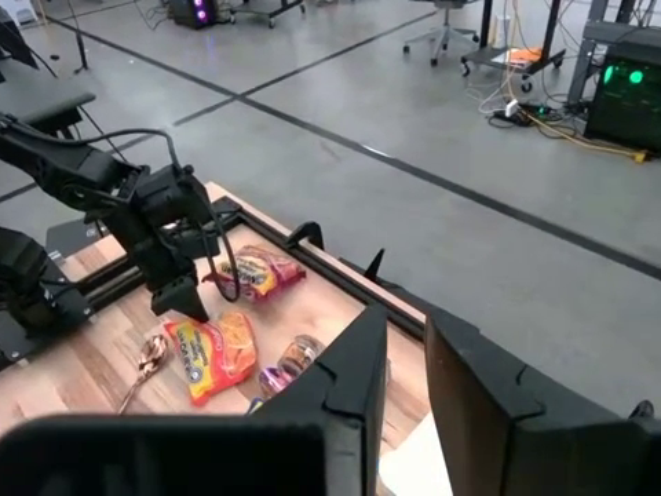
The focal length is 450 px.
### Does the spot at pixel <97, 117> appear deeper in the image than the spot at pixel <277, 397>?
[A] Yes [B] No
A

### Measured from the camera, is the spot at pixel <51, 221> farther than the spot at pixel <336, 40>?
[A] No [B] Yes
A

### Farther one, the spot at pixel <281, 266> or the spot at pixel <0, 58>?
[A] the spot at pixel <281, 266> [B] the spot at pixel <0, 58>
B

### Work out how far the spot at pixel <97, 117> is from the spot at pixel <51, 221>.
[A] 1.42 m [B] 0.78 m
A

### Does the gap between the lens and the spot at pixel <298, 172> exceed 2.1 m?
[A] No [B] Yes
B

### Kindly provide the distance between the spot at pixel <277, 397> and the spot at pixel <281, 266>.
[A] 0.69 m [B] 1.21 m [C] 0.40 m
A

